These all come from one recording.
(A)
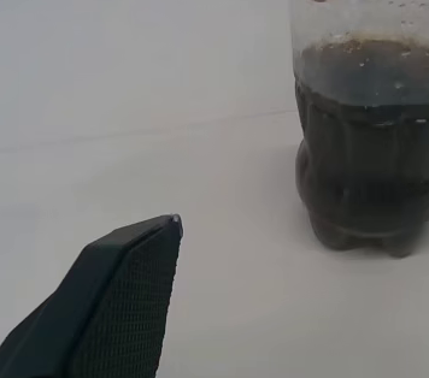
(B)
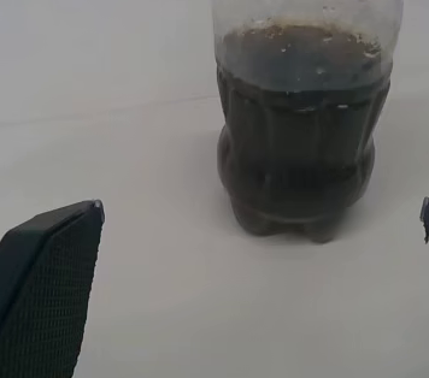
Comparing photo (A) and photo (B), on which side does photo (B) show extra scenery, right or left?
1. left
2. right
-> 2. right
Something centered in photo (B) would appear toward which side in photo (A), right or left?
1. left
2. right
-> 2. right
